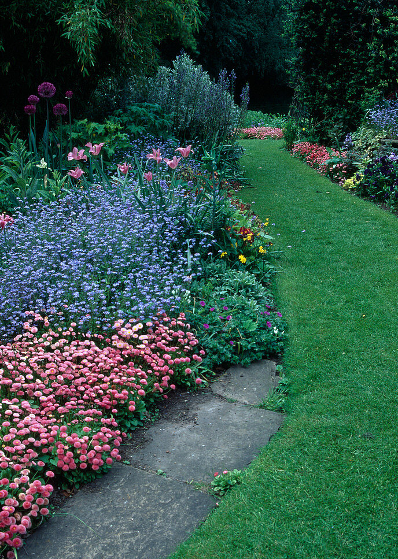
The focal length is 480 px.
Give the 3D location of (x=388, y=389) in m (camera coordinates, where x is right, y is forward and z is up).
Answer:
(1.09, 2.77, -0.63)

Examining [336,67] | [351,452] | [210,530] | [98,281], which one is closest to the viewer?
[210,530]

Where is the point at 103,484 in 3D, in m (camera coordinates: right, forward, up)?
(-0.42, 2.11, -0.90)

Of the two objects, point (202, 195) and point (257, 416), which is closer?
point (257, 416)

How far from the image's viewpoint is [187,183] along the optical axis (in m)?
5.10

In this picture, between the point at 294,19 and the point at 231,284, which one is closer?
the point at 231,284

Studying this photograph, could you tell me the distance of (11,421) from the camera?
2.26 m

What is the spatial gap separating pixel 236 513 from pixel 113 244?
2411 millimetres

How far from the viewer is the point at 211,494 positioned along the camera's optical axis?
2055mm

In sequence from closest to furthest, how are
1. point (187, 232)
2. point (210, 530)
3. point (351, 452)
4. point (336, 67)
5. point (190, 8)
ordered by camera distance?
1. point (210, 530)
2. point (351, 452)
3. point (187, 232)
4. point (190, 8)
5. point (336, 67)

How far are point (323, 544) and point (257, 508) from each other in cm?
30

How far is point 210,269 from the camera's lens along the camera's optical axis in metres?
4.06

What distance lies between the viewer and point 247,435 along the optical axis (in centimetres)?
245

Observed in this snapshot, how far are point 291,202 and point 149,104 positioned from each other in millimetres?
2598

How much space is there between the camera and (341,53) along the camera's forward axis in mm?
9974

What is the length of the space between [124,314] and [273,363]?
1.03 meters

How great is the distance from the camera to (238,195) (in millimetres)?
7121

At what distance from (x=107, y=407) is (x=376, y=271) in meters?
3.09

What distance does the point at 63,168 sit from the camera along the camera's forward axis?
5.36 meters

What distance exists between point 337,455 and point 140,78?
709cm

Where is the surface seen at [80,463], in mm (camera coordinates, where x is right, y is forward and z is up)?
(-517, 2091, -804)

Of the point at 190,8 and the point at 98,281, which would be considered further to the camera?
the point at 190,8

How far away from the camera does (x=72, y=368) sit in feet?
8.51
